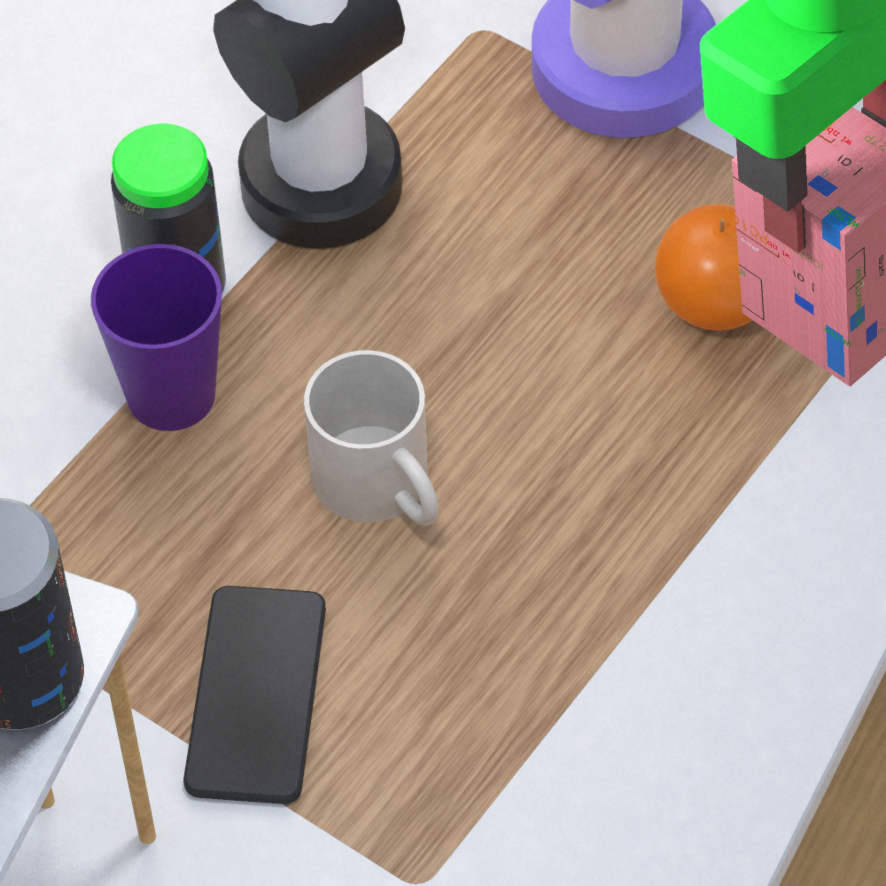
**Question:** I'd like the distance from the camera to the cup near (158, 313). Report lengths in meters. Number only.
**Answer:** 2.02

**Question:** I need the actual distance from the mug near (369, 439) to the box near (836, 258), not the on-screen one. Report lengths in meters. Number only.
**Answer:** 0.48

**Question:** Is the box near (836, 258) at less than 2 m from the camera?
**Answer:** Yes

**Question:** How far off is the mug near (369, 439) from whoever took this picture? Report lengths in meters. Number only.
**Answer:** 2.02

